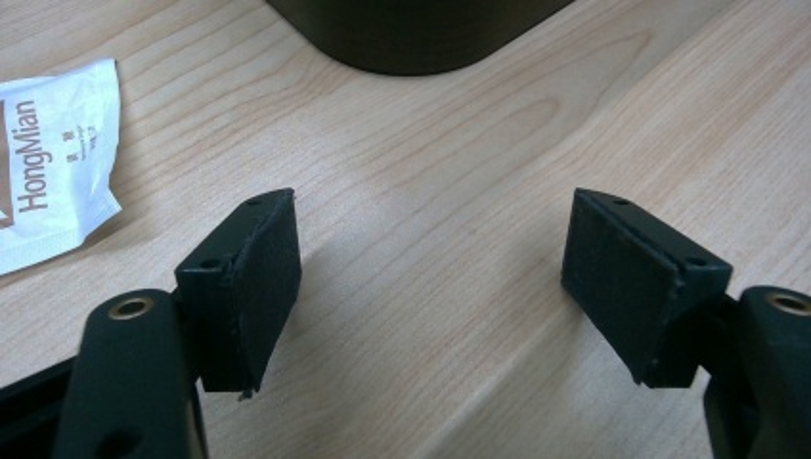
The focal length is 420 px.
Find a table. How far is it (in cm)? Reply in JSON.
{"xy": [431, 152], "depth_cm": 12.1}
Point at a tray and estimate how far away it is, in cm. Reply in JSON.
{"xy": [421, 33], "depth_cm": 11.8}
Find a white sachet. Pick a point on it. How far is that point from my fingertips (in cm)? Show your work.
Where the fingertips would meet: pixel (424, 211), depth ≈ 10.8 cm
White sachet: pixel (52, 159), depth ≈ 11.5 cm
Ahead = object depth − fingertip depth = 11.5 − 10.8 = 0.7 cm
Right of the fingertips ≈ -10.4 cm
Down from the fingertips ≈ -1.5 cm
Total distance = √(ahead² + right² + down²) = √(0.7² + (-10.4)² + (-1.5)²) = 10.5 cm
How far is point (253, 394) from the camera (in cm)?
9.2
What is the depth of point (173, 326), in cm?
6.1
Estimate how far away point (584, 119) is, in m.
0.127
